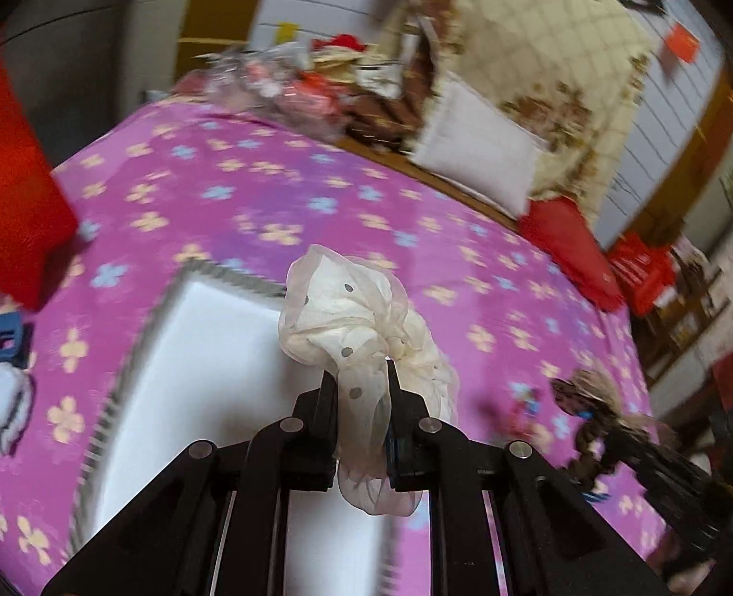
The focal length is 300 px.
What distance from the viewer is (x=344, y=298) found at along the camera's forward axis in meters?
0.116

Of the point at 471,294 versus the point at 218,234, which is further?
the point at 471,294

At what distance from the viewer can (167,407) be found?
0.611ft

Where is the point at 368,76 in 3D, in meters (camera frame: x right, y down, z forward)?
(0.012, -0.629, 0.675)

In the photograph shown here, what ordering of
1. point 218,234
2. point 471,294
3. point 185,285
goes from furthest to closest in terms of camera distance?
point 471,294
point 218,234
point 185,285

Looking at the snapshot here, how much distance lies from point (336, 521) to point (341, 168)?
541mm

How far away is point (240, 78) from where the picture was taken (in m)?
0.529

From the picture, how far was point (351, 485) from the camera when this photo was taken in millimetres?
90

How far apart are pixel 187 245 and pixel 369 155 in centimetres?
54.9

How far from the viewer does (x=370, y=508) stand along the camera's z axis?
9.0cm

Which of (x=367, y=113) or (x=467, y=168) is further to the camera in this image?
(x=467, y=168)

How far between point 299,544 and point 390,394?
17.6 cm

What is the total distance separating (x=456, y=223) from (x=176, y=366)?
51.8 cm

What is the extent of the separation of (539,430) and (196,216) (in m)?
0.521

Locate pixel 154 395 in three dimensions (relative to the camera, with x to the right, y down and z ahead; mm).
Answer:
(-171, 79, 186)

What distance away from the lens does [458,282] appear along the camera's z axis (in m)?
0.431

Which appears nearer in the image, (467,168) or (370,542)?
(370,542)

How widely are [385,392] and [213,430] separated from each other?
175 mm

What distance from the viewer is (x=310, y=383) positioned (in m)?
0.250

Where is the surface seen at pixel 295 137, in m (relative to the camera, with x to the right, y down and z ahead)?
(-0.149, -0.340, 0.550)

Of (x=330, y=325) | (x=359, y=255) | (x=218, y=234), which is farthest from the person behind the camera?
(x=359, y=255)

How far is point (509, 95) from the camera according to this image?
2.387 feet

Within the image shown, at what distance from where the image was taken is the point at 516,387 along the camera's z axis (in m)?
0.344
